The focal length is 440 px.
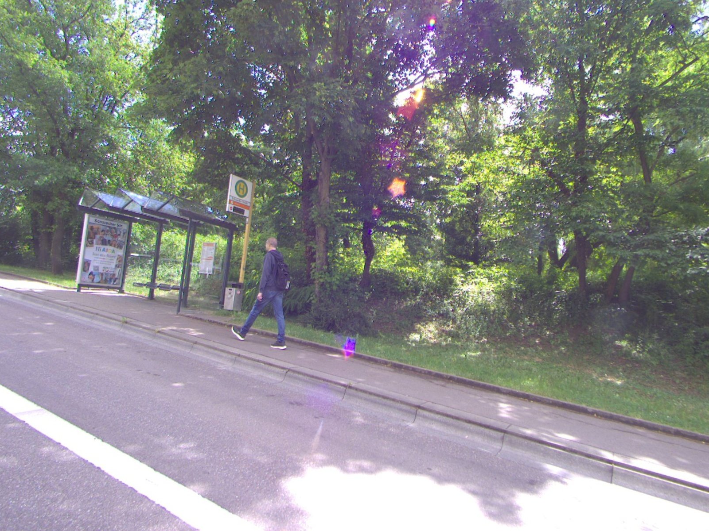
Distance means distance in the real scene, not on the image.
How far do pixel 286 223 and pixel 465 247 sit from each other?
10754 mm

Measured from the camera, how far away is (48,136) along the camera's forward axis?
17526 millimetres

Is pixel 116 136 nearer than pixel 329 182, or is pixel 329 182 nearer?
pixel 329 182

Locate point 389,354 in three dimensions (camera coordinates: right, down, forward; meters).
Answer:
(0.66, 1.61, 8.13)

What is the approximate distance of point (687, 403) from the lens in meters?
7.42

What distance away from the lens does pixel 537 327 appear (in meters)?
11.7

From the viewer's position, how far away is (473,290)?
568 inches

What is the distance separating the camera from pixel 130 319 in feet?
28.5

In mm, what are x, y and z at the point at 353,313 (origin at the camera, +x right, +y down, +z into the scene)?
(-13, 1213, 11549)

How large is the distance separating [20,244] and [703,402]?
2691cm

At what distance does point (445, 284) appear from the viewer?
15134 millimetres

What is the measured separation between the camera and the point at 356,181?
14.6 m

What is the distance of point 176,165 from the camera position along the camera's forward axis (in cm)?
2364

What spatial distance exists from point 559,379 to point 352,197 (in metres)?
6.98

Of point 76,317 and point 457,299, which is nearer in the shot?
point 76,317

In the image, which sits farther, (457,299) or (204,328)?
(457,299)

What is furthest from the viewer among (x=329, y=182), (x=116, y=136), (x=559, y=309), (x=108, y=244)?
(x=116, y=136)

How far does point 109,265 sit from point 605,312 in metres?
14.5

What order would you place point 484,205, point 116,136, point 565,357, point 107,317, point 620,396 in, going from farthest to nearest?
point 484,205 → point 116,136 → point 565,357 → point 107,317 → point 620,396

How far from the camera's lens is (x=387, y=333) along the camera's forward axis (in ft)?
39.8

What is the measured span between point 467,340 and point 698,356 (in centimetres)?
499

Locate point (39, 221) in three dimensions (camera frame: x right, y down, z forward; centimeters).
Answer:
(-1502, -198, 2098)

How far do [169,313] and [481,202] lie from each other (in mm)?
14699
